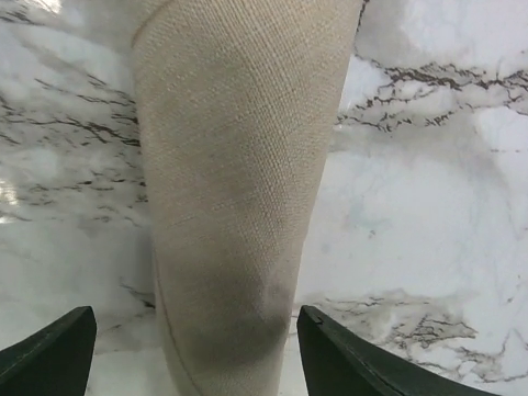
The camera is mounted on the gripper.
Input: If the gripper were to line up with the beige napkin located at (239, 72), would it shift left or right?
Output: Right, no doubt.
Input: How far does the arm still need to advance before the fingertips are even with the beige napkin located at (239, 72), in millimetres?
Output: 21 mm more.
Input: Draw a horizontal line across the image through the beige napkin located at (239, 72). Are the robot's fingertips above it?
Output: No.
